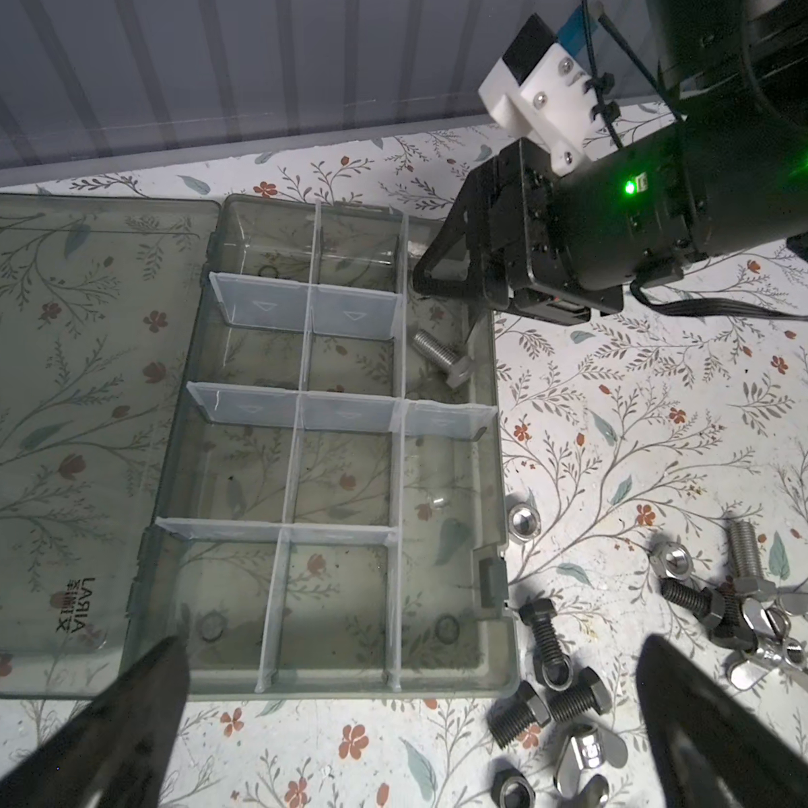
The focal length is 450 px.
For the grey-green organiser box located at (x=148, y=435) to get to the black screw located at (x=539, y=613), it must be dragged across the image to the right.
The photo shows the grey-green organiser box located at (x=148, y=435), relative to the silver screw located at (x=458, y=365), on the left.
